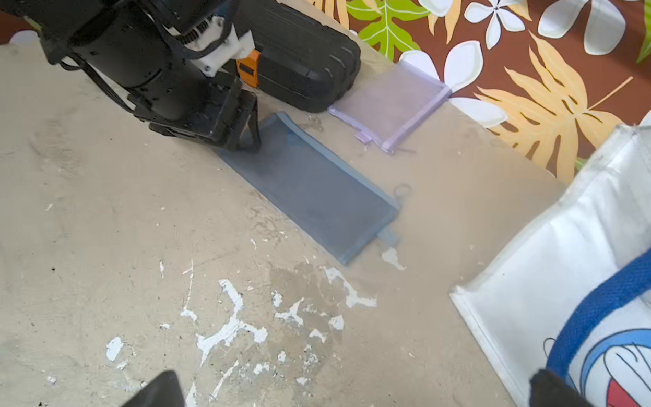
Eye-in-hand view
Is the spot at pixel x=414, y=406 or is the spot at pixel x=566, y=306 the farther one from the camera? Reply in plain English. The spot at pixel x=414, y=406, it's more distant.
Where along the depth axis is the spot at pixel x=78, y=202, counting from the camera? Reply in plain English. Its depth is about 384mm.
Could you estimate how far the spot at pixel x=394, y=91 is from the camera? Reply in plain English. It's about 596mm away.
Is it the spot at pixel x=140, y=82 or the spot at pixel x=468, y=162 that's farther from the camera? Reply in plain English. The spot at pixel x=468, y=162 is farther.
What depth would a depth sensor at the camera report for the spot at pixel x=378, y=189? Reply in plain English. Somewhere near 457mm.
